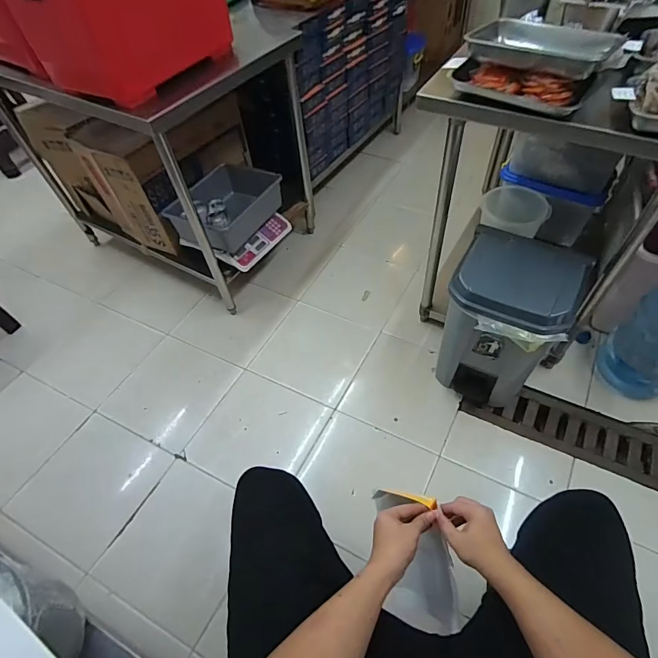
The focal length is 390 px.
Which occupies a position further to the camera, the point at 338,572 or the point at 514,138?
the point at 514,138

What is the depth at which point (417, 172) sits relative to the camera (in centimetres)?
210.6

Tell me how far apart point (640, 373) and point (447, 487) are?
0.74 metres

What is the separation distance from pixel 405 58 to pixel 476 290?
176.2cm

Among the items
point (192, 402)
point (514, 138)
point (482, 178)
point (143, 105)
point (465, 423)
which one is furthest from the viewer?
point (482, 178)

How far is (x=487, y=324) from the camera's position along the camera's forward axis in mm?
1001

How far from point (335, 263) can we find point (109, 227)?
0.99 meters

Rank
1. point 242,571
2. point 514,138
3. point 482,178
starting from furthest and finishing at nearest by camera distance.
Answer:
1. point 482,178
2. point 514,138
3. point 242,571

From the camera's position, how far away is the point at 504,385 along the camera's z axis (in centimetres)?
124.6

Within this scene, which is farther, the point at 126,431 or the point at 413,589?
the point at 126,431

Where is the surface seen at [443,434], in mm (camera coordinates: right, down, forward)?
(390, 363, 1280)

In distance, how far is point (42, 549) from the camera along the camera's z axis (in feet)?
3.76

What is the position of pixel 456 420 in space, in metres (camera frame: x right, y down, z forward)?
(0.442, 0.318, 1.306)

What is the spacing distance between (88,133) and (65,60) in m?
0.37

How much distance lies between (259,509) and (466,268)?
792mm

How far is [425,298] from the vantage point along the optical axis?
1.52 m

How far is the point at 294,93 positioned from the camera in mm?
1567

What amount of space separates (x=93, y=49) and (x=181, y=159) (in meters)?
0.49

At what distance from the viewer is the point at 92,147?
145.4 centimetres

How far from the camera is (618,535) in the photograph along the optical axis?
602mm

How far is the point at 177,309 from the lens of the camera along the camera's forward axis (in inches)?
73.55

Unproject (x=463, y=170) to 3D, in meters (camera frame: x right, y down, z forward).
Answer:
(0.709, -0.808, 2.095)

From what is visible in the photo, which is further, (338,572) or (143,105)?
(143,105)
